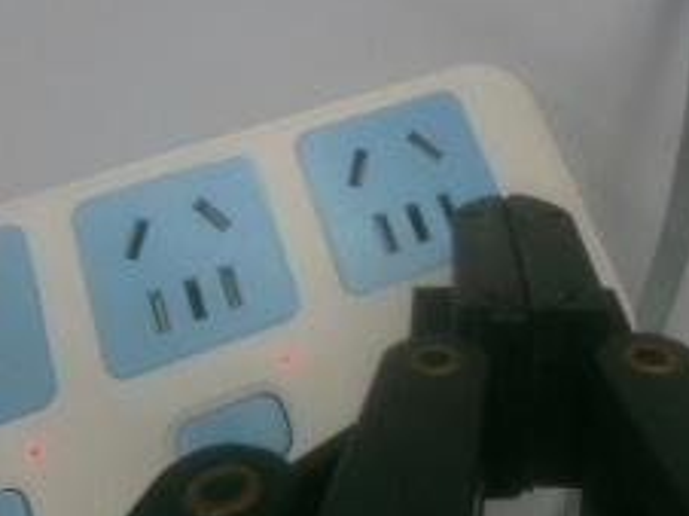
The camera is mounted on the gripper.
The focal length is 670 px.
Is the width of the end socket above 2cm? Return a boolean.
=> True
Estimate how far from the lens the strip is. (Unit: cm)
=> Approximately 11.7cm.
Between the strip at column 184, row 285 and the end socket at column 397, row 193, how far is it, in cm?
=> Approximately 4.2cm.
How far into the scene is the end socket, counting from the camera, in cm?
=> Approximately 12.6cm.
